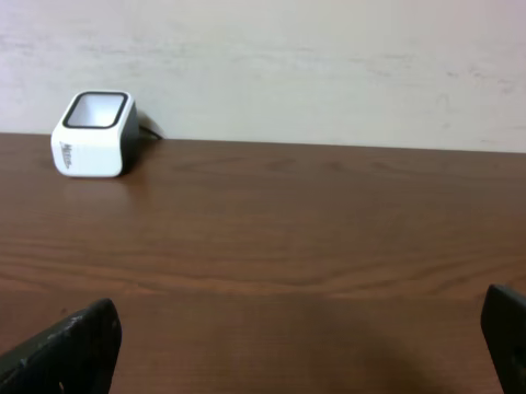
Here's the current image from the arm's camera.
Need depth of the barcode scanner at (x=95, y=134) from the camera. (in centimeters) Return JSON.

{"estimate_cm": 44.7}

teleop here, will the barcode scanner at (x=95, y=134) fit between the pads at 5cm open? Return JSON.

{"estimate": false}

